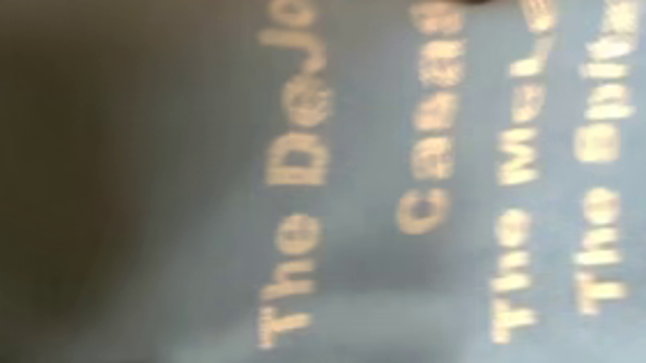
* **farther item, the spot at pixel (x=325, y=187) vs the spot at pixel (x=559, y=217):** the spot at pixel (x=559, y=217)
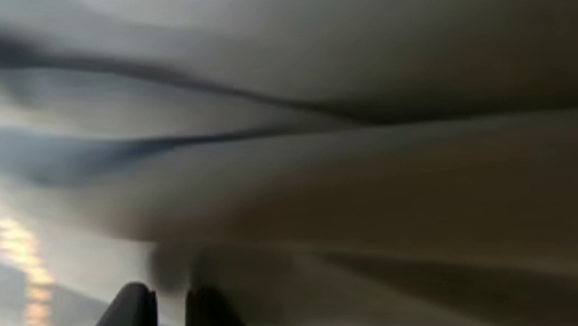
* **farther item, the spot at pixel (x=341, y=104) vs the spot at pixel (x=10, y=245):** the spot at pixel (x=10, y=245)
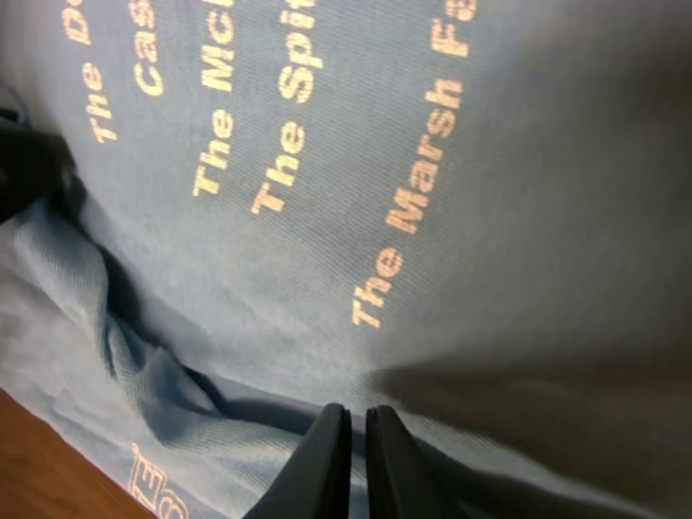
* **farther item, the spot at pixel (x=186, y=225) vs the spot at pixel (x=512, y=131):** the spot at pixel (x=186, y=225)
